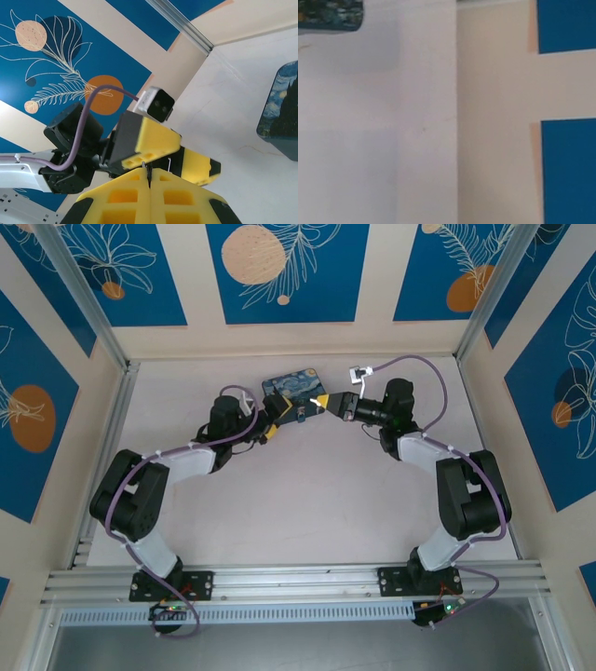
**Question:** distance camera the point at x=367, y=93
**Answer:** 16.3in.

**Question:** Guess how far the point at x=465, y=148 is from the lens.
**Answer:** 29.6in.

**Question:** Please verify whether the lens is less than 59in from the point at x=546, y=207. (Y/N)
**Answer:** Y.

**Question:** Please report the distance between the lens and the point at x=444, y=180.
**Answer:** 24.7in.

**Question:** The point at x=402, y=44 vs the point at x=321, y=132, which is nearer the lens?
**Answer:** The point at x=321, y=132.

